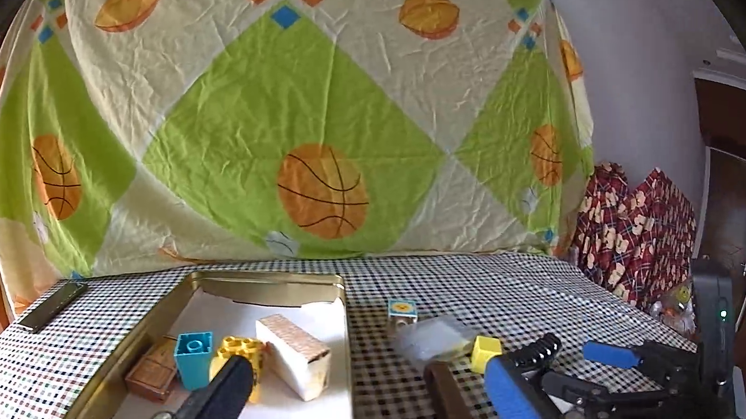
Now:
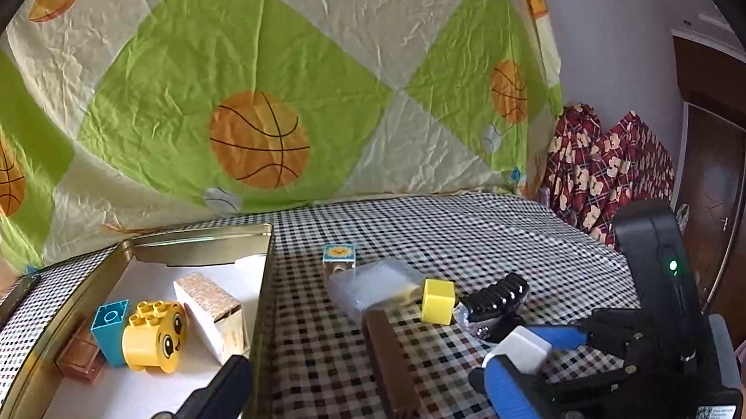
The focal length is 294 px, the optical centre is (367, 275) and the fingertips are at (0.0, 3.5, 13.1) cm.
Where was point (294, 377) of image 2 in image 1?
[369, 414]
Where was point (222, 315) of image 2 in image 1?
[314, 357]
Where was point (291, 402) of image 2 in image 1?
out of view
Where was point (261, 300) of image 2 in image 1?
[350, 348]
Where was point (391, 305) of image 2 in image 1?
[448, 357]
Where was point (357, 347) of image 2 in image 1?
[420, 391]
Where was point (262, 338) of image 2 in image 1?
[351, 380]
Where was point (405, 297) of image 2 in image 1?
[459, 350]
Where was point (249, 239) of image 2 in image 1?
[317, 287]
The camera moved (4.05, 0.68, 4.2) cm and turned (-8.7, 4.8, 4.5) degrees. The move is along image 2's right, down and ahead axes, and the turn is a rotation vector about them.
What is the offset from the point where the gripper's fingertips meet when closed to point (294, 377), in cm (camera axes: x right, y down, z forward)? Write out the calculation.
In image 1: (369, 414)
Lens distortion: too large to triangulate
Depth: about 18.8 cm
Right of the camera: about -5.0 cm
Down from the camera: about 7.0 cm
From the fingertips = (right, down, depth) - fingertips = (-5.0, 7.0, 18.8) - (0.0, 3.5, 13.1) = (-5.0, 3.5, 5.7) cm
Would closing now pinch that exact spot? no
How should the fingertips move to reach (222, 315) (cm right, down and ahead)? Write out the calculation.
In image 1: (314, 357)
Lens distortion: too large to triangulate
Depth: about 17.4 cm
Right of the camera: about -9.5 cm
Down from the camera: about 2.6 cm
From the fingertips = (right, down, depth) - fingertips = (-9.5, 2.6, 17.4) - (0.0, 3.5, 13.1) = (-9.5, -0.9, 4.3) cm
Would closing now pinch that exact spot? no
